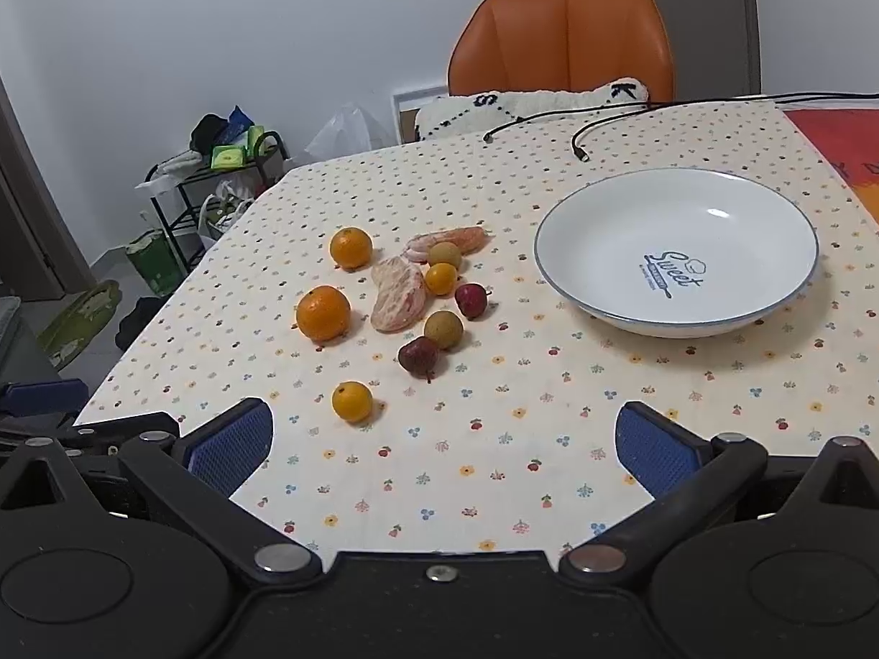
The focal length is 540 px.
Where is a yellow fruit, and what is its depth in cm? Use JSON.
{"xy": [324, 308], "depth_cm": 39.5}
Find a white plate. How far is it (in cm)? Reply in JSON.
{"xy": [679, 253], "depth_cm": 38.2}
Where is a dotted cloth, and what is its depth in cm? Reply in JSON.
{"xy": [496, 454], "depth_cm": 28.3}
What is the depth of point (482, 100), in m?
1.009
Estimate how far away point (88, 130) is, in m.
2.174
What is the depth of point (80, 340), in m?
2.060
